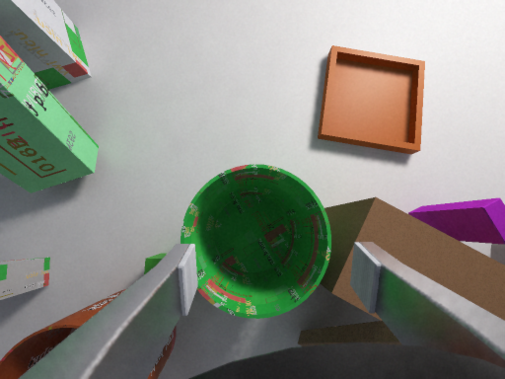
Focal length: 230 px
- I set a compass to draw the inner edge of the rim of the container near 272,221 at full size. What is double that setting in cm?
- ~9 cm
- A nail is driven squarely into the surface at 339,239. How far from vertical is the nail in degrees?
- ~90 deg
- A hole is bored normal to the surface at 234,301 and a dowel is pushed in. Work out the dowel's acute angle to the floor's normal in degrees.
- ~86 deg
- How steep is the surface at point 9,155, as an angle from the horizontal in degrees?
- ~60 deg
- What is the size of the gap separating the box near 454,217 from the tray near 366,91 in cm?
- ~6 cm
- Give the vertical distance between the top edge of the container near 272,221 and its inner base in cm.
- ~9 cm
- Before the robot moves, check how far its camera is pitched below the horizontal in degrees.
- ~81 deg
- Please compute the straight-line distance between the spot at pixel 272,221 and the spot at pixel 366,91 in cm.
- ~18 cm
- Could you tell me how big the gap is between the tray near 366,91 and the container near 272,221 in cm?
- ~8 cm
